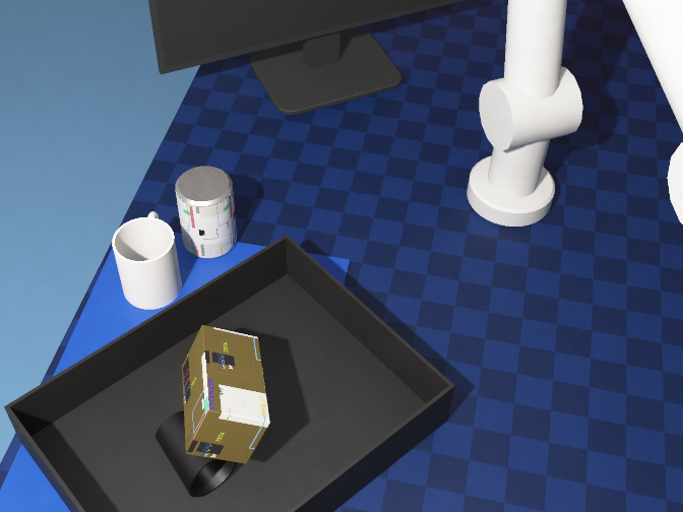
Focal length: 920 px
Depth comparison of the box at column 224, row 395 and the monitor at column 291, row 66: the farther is the monitor.
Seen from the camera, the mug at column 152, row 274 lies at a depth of 1135 millimeters.
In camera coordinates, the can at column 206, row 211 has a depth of 1170 millimeters.
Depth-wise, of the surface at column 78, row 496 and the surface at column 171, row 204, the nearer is the surface at column 78, row 496.
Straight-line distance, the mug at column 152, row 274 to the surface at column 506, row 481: 490 millimeters.
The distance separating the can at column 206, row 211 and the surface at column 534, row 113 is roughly 435 millimeters.
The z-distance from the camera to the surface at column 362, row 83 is 1489 millimeters.
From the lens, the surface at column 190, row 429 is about 960 millimeters away.
